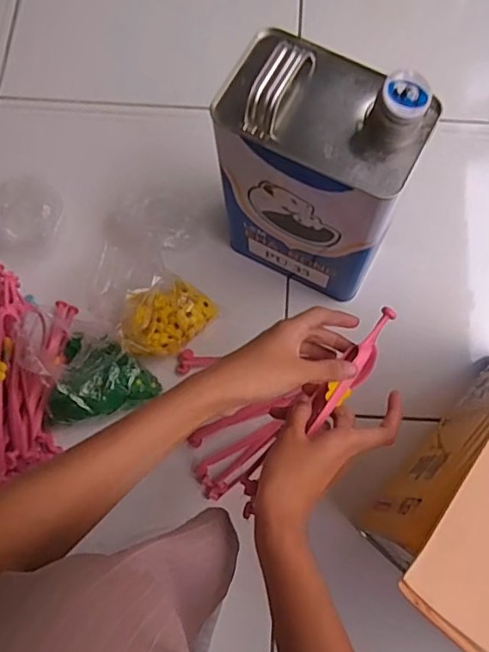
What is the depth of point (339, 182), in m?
0.471
